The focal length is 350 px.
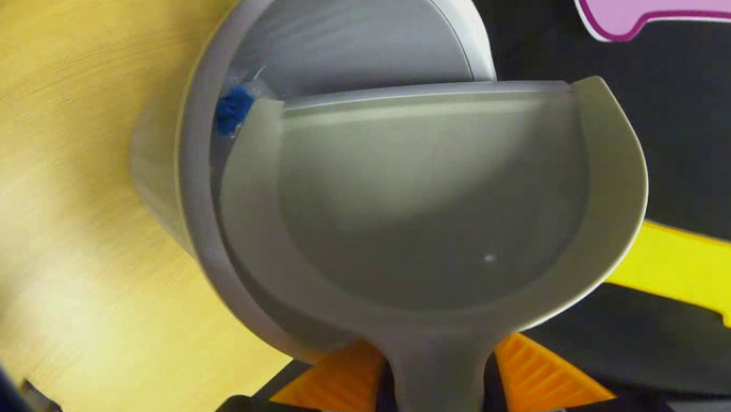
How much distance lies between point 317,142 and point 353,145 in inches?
0.84

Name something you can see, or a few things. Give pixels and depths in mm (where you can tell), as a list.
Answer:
- small blue scrap [233, 106]
- desktop [77, 106]
- bin [353, 16]: 176 mm
- grey dustpan [428, 202]: 173 mm

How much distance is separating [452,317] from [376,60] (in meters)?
0.187

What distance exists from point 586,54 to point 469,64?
24.3cm

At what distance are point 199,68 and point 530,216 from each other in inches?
6.37

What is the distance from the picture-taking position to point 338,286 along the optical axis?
170 millimetres

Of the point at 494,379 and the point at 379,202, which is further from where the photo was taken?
the point at 379,202

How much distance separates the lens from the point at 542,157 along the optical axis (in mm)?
160

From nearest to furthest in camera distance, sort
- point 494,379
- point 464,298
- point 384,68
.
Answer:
point 494,379
point 464,298
point 384,68

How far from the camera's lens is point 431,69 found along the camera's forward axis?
20.8 cm

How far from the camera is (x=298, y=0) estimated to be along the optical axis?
0.144 meters

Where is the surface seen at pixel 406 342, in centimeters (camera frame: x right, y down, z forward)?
(1.4, 6.2, 12.6)

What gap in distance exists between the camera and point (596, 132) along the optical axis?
14.7cm

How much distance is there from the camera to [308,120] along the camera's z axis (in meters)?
0.189

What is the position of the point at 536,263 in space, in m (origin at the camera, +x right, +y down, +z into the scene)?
(0.083, 0.034, 0.151)

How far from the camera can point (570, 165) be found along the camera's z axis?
15.5 cm

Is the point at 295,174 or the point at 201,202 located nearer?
the point at 201,202

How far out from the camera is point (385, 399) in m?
0.093
